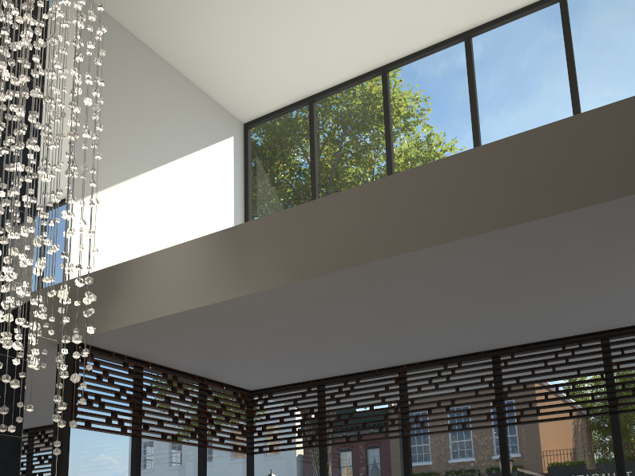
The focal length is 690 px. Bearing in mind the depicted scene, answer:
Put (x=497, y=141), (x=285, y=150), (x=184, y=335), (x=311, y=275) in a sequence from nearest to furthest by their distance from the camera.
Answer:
(x=497, y=141) → (x=311, y=275) → (x=184, y=335) → (x=285, y=150)

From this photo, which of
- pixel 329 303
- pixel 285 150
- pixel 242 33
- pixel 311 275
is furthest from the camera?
pixel 285 150

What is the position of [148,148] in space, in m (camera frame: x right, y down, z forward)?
(-1.57, -0.80, 6.72)

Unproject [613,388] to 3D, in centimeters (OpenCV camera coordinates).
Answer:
(228, 114, 518)

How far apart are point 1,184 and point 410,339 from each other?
3057 mm

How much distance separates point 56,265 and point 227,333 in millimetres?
1446

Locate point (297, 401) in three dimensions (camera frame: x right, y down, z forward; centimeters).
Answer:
(-20, 159, 663)

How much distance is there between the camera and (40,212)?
339 cm

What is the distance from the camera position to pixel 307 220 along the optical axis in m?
4.34

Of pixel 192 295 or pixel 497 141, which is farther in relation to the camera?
pixel 192 295

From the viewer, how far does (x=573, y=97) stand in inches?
247

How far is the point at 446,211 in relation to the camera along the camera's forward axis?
12.6 ft

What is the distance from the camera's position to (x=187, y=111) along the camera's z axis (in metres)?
7.43

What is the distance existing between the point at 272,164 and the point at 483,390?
3.56m

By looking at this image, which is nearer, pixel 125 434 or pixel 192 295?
pixel 192 295

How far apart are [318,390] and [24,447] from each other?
2.78 m

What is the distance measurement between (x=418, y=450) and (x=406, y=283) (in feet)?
7.23

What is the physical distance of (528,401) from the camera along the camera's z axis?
5.42 meters

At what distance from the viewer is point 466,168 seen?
388 cm

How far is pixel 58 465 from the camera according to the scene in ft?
15.7

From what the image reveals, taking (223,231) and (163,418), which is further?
(163,418)

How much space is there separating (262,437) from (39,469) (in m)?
2.47

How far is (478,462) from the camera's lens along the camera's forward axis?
217 inches
